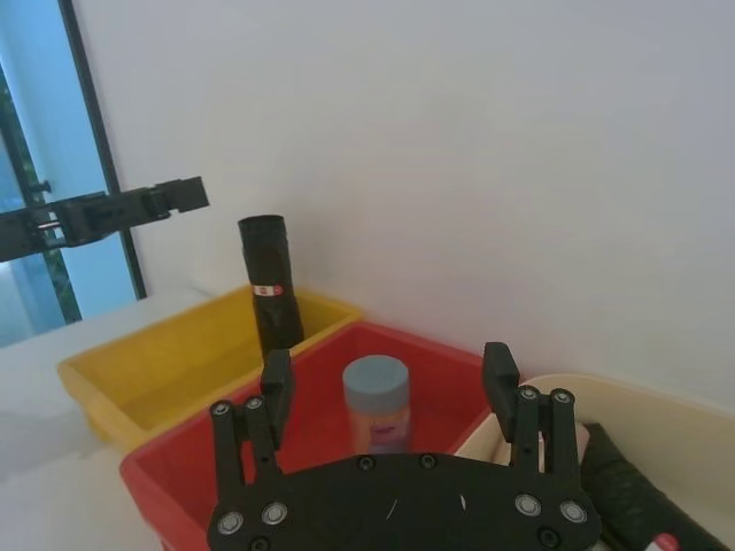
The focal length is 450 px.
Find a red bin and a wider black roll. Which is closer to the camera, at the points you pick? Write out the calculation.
Red bin: pixel (167, 473), depth ~ 30.4 cm
Wider black roll: pixel (264, 238), depth ~ 43.7 cm
Comparison: 30.4 < 43.7
Closer: red bin
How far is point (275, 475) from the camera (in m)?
0.125
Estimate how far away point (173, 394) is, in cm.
46.4
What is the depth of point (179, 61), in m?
0.570
